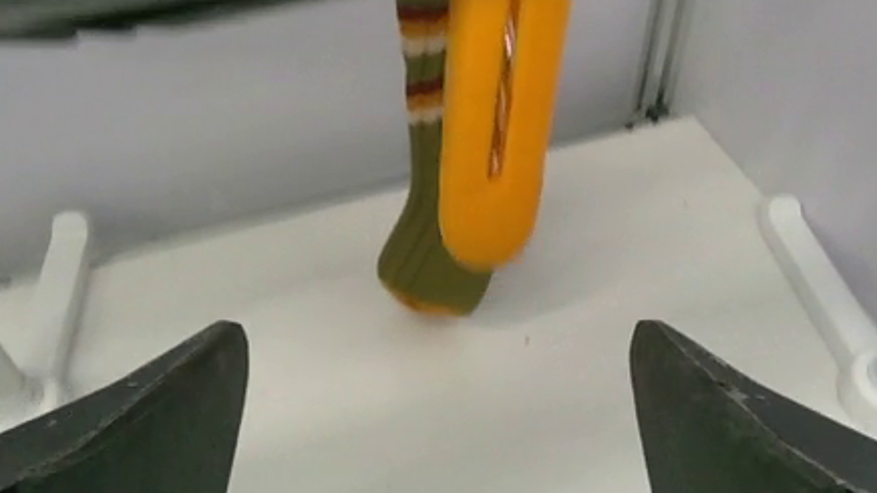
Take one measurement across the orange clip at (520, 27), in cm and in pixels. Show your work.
Real span ≈ 1.6 cm
Edge pixels: (451, 17), (566, 35)
Span in pixels = √((566 - 451)² + (35 - 17)²) = 116 px
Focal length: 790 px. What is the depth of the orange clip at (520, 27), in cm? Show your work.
Distance from the camera = focal length · real span / span in pixels = 790 · 1.6 / 116 = 10.9 cm
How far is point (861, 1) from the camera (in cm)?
54.8
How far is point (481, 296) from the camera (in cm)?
59.5
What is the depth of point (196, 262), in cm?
66.4
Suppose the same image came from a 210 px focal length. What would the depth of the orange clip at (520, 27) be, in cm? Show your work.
Distance from the camera = focal length · real span / span in pixels = 210 · 1.6 / 116 = 2.9 cm
